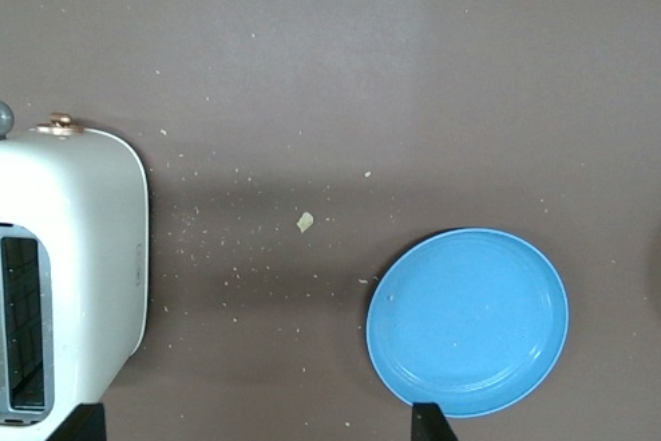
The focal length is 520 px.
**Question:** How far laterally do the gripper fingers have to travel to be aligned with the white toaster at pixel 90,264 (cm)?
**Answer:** 13.1 cm to the left.

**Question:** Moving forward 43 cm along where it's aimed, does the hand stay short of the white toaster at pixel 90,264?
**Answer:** No.

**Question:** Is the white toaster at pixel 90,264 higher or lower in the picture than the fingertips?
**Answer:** Higher.

